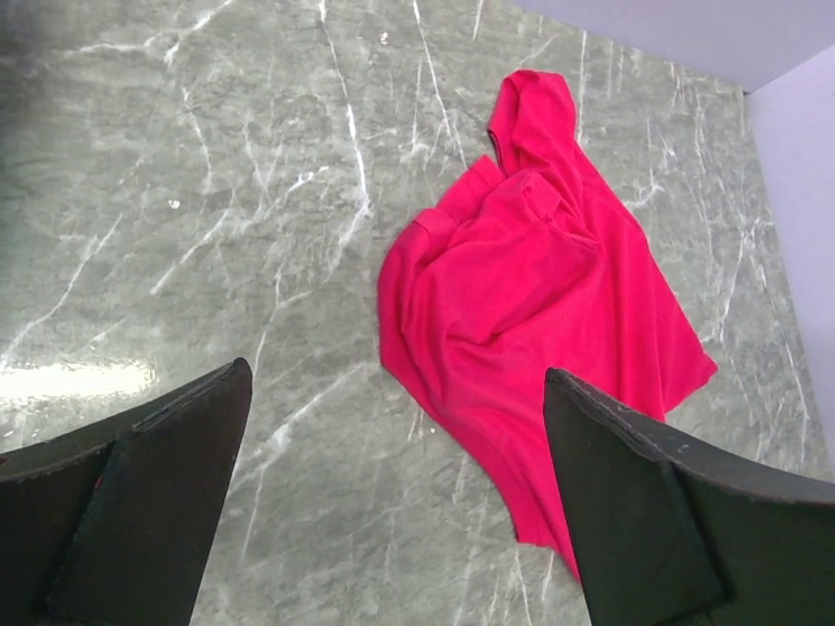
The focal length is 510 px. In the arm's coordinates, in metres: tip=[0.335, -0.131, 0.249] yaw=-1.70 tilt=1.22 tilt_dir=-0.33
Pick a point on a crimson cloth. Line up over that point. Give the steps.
Crimson cloth: at (529, 274)
Where the gripper would land: (249, 425)
Gap right in the image ≈ 0.220 m
Gap up in the image ≈ 0.139 m
Image right, in the arm's axes = (cos(yaw), sin(yaw)) = (cos(-1.70), sin(-1.70)) = (-0.129, -0.992)
Image up, in the arm's axes = (-sin(yaw), cos(yaw)) = (0.992, -0.129)
Move = gap right * image right + gap up * image up = 0.220 * (-0.129, -0.992) + 0.139 * (0.992, -0.129) = (0.110, -0.236) m
New position = tip + move = (0.335, -0.131) + (0.110, -0.236) = (0.445, -0.367) m
Length of the move = sqrt(0.110^2 + (-0.236)^2) = 0.260 m
Lined up already (within 0.02 m)? 0.260 >= 0.02, so no
